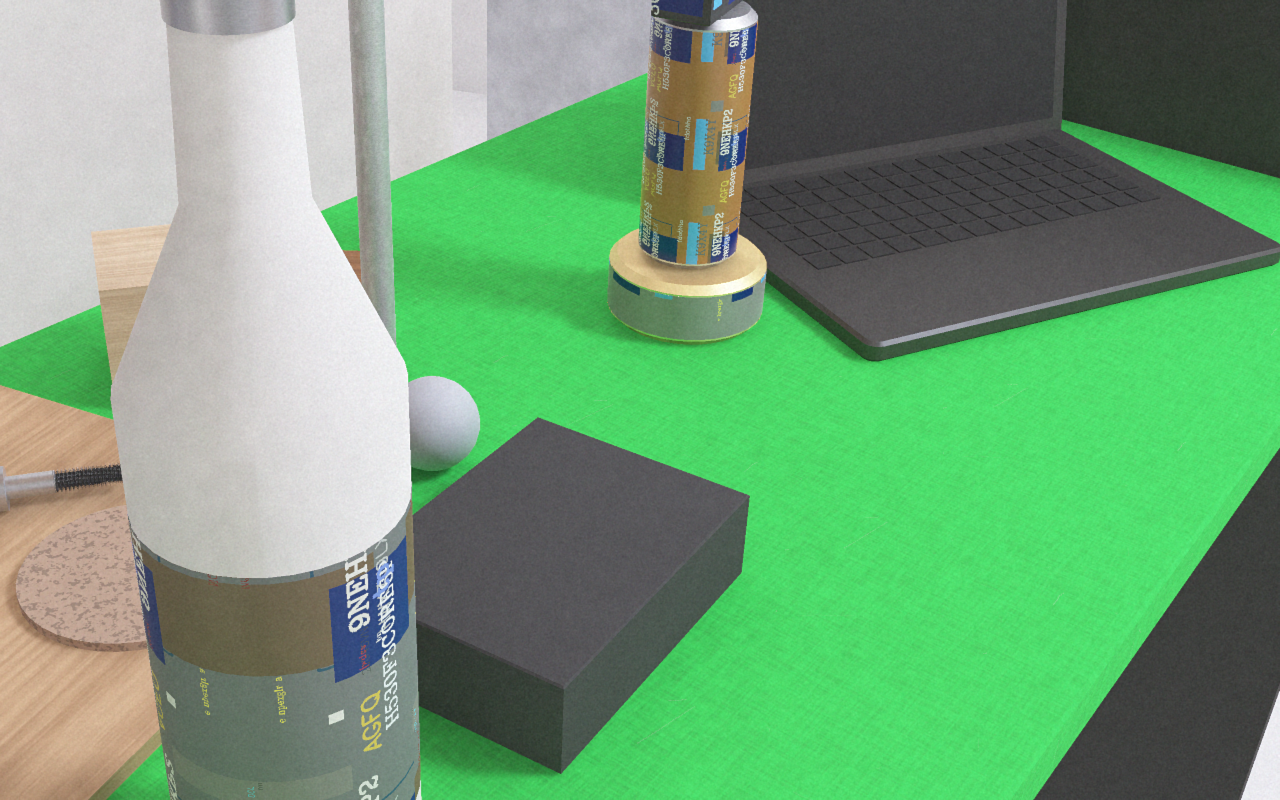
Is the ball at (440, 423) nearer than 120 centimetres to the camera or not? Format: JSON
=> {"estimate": true}
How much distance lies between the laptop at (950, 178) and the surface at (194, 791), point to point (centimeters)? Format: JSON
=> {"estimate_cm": 69.0}
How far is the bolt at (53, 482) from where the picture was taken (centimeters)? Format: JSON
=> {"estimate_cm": 64.6}
